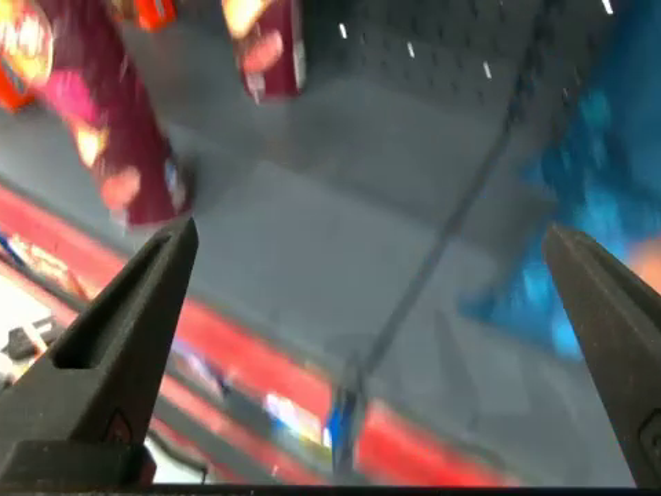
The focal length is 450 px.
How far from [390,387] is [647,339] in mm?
203

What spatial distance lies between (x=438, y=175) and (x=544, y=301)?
0.162m

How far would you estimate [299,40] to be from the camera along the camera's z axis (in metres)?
0.406

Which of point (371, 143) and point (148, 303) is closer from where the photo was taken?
point (148, 303)

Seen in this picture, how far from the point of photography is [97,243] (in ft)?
1.154

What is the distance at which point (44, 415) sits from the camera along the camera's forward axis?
0.068 metres

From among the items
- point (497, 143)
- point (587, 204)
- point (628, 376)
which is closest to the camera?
point (628, 376)

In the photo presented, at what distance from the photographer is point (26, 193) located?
1.273 feet

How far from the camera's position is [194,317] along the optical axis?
32.3 centimetres

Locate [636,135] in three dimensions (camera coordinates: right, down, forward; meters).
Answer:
(0.144, -0.053, 0.205)

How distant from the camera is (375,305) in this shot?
30.4cm

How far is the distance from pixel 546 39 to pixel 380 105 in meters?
0.150

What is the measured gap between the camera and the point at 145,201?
0.327m

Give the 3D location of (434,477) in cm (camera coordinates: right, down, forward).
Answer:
(6.1, 13.4, 25.8)

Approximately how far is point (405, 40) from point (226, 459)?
61.2 centimetres

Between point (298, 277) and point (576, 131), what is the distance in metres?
0.218

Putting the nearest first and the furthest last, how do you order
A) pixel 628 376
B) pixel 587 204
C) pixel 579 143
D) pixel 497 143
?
pixel 628 376
pixel 587 204
pixel 579 143
pixel 497 143

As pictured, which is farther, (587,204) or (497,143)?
(497,143)

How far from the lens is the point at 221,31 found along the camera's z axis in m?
0.511

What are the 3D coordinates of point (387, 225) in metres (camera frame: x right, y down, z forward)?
(0.044, -0.017, 0.344)

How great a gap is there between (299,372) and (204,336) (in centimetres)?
8.2

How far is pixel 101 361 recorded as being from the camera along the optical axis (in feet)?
0.273
